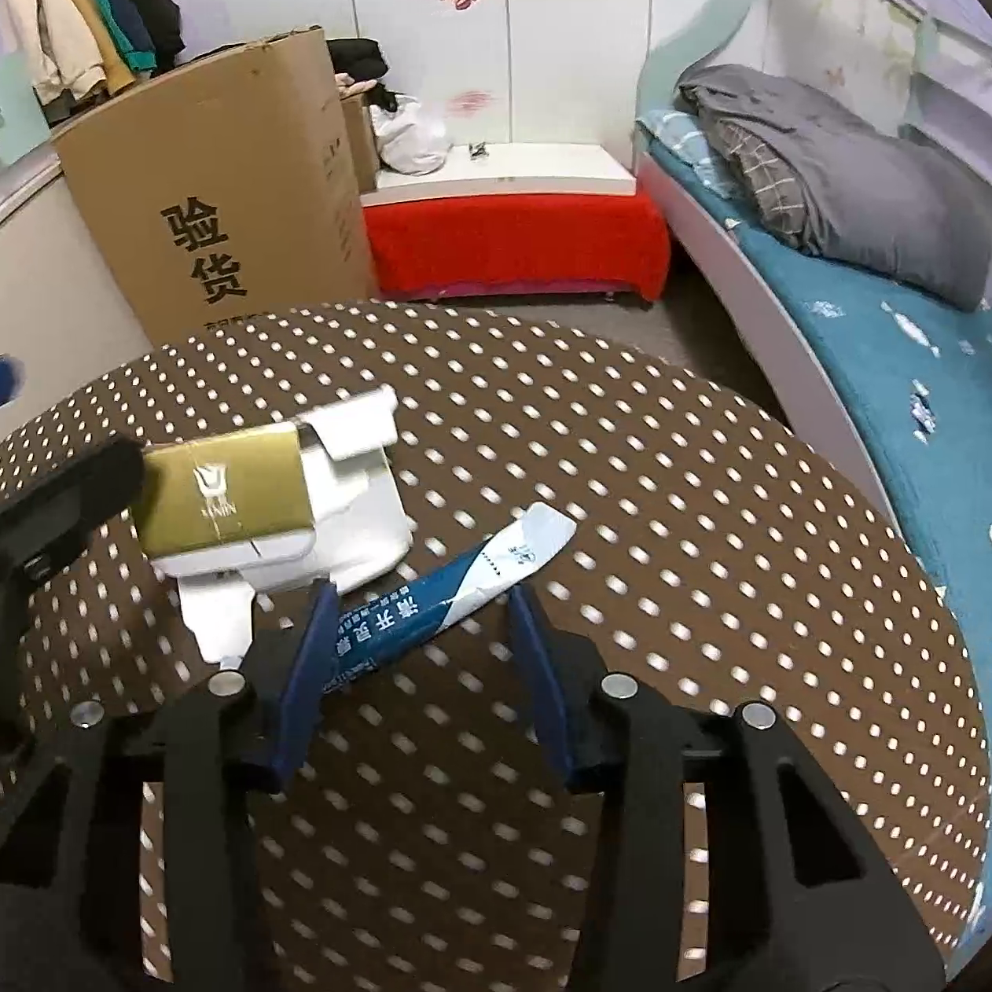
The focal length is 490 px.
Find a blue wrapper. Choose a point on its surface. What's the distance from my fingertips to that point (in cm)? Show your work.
Where the fingertips would meet: at (427, 606), depth ≈ 12.9 cm
Blue wrapper: at (378, 632), depth ≈ 11.6 cm
Forward = object depth − fingertip depth = 11.6 − 12.9 = -1.3 cm
Right of the fingertips ≈ -1.2 cm
Down from the fingertips ≈ 0.3 cm
Distance = √(forward² + right² + down²) = √((-1.3)² + (-1.2)² + 0.3²) = 1.8 cm
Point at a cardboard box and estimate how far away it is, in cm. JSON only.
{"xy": [361, 131], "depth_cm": 90.2}
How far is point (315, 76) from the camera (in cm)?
60.6
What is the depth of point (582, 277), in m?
1.154
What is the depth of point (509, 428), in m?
0.161
